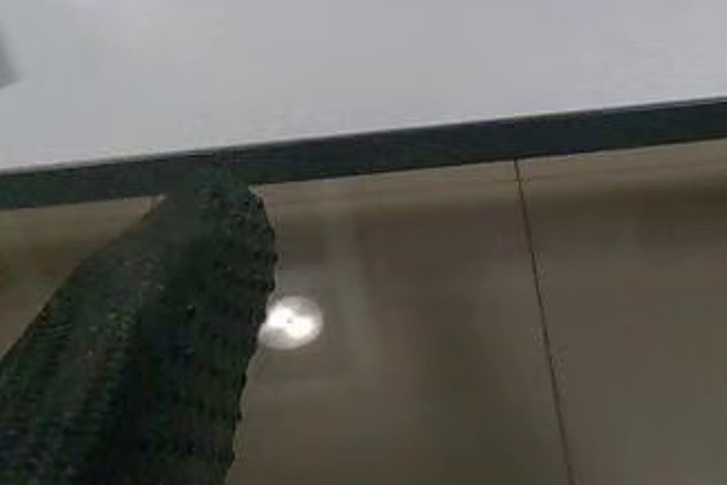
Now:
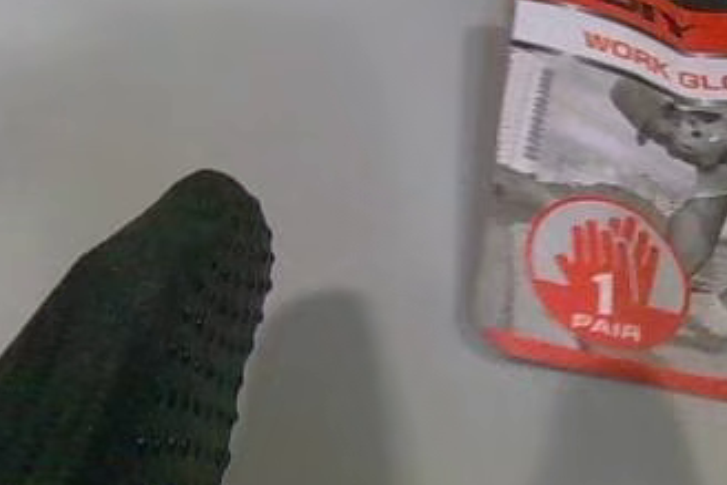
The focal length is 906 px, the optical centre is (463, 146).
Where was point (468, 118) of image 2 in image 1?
out of view
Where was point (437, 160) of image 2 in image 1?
out of view
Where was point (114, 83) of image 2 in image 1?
out of view
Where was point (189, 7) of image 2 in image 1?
out of view
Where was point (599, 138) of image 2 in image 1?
out of view
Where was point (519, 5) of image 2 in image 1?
out of view
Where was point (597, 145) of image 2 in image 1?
out of view
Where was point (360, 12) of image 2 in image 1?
out of view
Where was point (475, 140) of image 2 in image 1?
out of view
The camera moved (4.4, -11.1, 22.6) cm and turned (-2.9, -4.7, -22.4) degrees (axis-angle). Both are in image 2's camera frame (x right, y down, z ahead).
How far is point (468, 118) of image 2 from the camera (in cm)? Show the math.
In image 1: out of view, so can't triangulate
Depth ~ 15.2 cm
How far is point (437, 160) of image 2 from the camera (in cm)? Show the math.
In image 1: out of view, so can't triangulate
Depth ~ 14.4 cm
